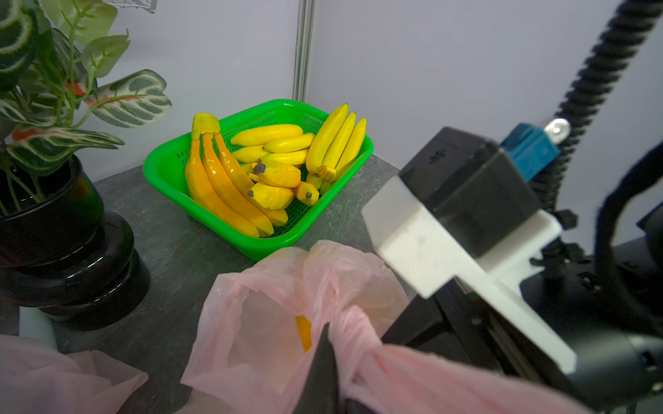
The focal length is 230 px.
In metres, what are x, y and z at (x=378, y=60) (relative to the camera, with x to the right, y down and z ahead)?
(0.117, -0.355, 0.614)

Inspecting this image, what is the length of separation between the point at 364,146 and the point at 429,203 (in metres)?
0.459

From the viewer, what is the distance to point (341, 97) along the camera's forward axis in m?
0.718

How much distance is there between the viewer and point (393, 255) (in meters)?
0.071

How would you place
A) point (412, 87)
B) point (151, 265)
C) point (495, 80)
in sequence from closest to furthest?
point (151, 265) → point (495, 80) → point (412, 87)

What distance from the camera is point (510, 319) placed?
0.079 meters

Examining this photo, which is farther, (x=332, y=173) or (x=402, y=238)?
(x=332, y=173)

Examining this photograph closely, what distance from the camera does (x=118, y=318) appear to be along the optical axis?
0.283 metres

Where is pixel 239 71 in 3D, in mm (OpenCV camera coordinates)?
(-239, -313, 587)

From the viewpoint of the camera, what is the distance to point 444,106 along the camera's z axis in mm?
574

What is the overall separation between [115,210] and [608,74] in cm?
54.9

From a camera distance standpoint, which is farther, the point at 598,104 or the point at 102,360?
the point at 102,360

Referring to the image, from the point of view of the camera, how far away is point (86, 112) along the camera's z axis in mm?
201

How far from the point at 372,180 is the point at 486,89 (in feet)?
1.016

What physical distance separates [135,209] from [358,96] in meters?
0.589

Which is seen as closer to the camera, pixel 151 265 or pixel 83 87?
pixel 83 87

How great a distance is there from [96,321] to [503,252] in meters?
0.396

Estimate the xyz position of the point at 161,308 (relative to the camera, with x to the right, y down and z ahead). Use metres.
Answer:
(-0.226, 0.129, 0.304)

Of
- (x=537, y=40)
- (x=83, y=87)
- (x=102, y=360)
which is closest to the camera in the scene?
(x=83, y=87)

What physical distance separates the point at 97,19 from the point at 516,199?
284 millimetres

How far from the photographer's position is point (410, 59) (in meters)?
0.573

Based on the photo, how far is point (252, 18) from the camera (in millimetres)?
545

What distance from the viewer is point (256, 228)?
360 millimetres
